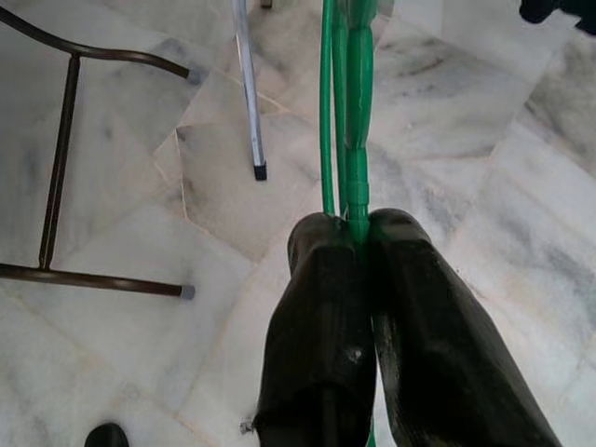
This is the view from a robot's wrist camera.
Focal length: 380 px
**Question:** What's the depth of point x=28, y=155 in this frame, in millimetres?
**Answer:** 781 mm

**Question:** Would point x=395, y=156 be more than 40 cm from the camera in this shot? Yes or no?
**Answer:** Yes

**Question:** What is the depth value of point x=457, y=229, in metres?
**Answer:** 0.719 m

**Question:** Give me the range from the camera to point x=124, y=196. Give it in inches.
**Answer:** 29.2 in

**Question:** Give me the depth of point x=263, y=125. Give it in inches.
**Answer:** 30.9 in

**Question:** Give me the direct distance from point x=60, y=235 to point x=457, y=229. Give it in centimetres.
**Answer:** 75.9 cm

